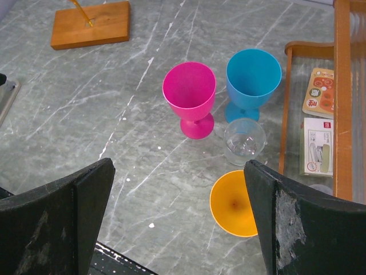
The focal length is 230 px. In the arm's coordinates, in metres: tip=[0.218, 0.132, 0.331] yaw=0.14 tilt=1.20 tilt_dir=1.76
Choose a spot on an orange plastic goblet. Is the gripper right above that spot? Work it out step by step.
Orange plastic goblet: pixel (233, 210)
Going straight down, the gripper lands at: (205, 193)
Gap right in the image ~ 0.051 m
Gap up in the image ~ -0.032 m
Image right, in the arm's axes = (cos(yaw), sin(yaw)) = (cos(0.14), sin(0.14)) = (0.990, 0.140)
Image up, in the arm's axes = (-sin(yaw), cos(yaw)) = (-0.140, 0.990)
Move = gap right * image right + gap up * image up = 0.051 * (0.990, 0.140) + (-0.032) * (-0.140, 0.990) = (0.055, -0.025) m
New position = tip + move = (0.218, 0.132) + (0.055, -0.025) = (0.273, 0.107) m
Distance to move = sqrt(0.055**2 + (-0.025)**2) = 0.060 m
Lined up (within 0.02 m)? 0.060 >= 0.02, so no
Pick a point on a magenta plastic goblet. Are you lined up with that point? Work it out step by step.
Magenta plastic goblet: pixel (189, 92)
Going straight down, the gripper lands at: (205, 193)
Gap right in the image ~ -0.020 m
Gap up in the image ~ 0.172 m
Image right, in the arm's axes = (cos(yaw), sin(yaw)) = (cos(0.14), sin(0.14)) = (0.990, 0.140)
Image up, in the arm's axes = (-sin(yaw), cos(yaw)) = (-0.140, 0.990)
Move = gap right * image right + gap up * image up = -0.020 * (0.990, 0.140) + 0.172 * (-0.140, 0.990) = (-0.044, 0.167) m
New position = tip + move = (0.218, 0.132) + (-0.044, 0.167) = (0.174, 0.299) m
Distance to move = sqrt((-0.044)**2 + 0.167**2) = 0.173 m
Lined up (within 0.02 m)? 0.173 >= 0.02, so no
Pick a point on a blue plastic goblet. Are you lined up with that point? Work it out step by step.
Blue plastic goblet: pixel (253, 75)
Going straight down, the gripper lands at: (205, 193)
Gap right in the image ~ 0.094 m
Gap up in the image ~ 0.197 m
Image right, in the arm's axes = (cos(yaw), sin(yaw)) = (cos(0.14), sin(0.14)) = (0.990, 0.140)
Image up, in the arm's axes = (-sin(yaw), cos(yaw)) = (-0.140, 0.990)
Move = gap right * image right + gap up * image up = 0.094 * (0.990, 0.140) + 0.197 * (-0.140, 0.990) = (0.065, 0.208) m
New position = tip + move = (0.218, 0.132) + (0.065, 0.208) = (0.283, 0.340) m
Distance to move = sqrt(0.065**2 + 0.208**2) = 0.218 m
Lined up (within 0.02 m)? 0.218 >= 0.02, so no
